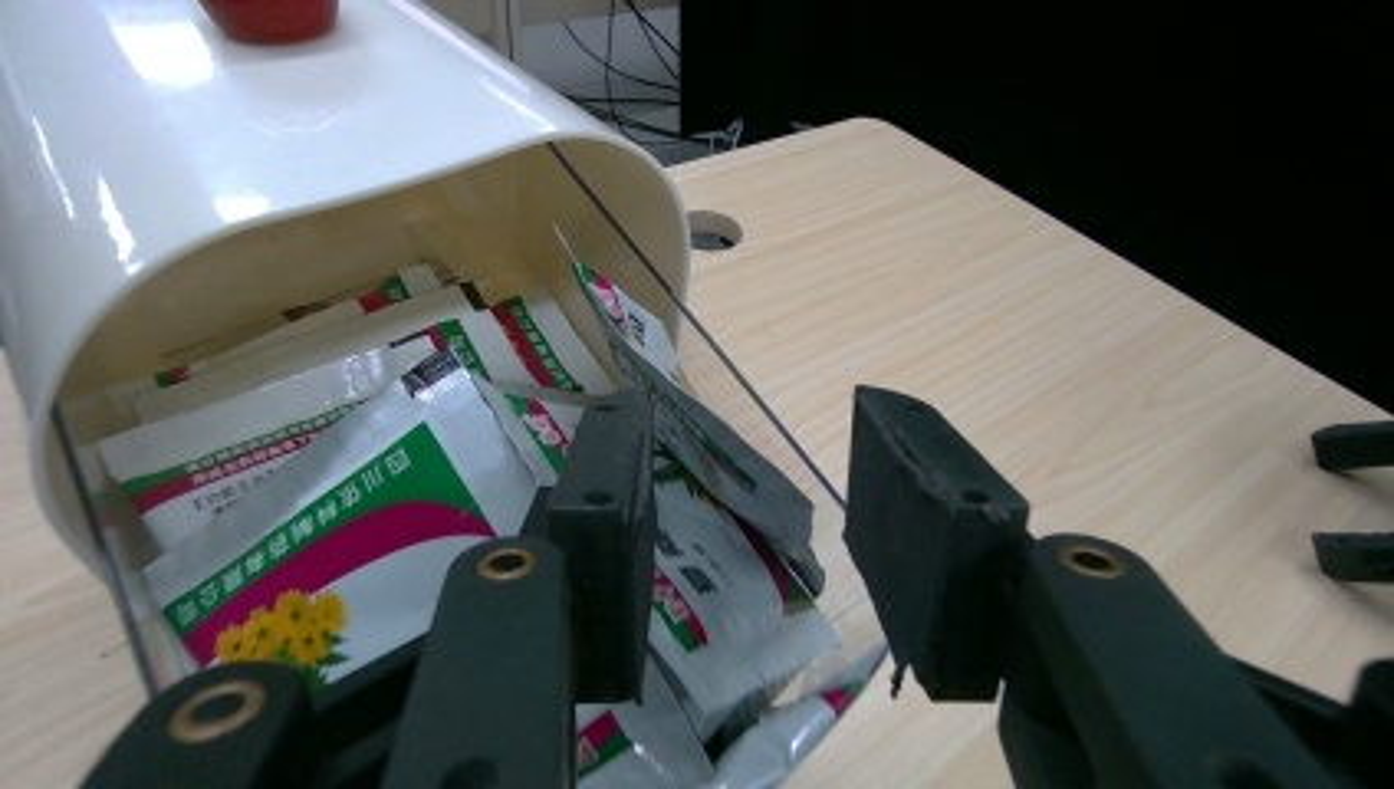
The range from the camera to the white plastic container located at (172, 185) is 11.0 centimeters.
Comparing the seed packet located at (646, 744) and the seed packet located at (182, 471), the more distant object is the seed packet located at (182, 471).
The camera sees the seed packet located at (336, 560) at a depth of 12.1 centimeters.
